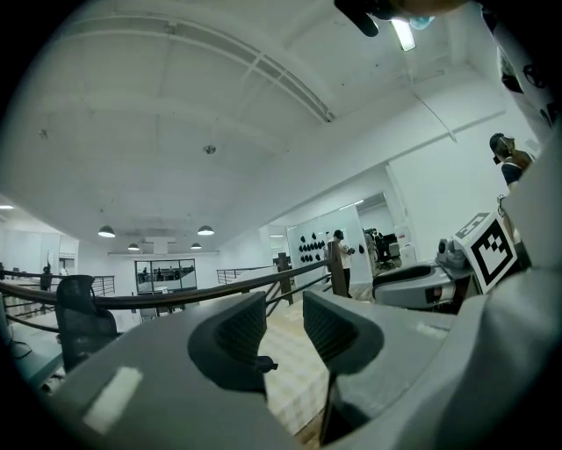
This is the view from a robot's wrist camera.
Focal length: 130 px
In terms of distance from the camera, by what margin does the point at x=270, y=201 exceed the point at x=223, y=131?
107 cm
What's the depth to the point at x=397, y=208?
265 cm
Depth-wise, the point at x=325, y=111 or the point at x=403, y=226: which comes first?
the point at x=325, y=111
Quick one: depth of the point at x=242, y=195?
394 cm
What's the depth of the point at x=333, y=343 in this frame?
6 cm
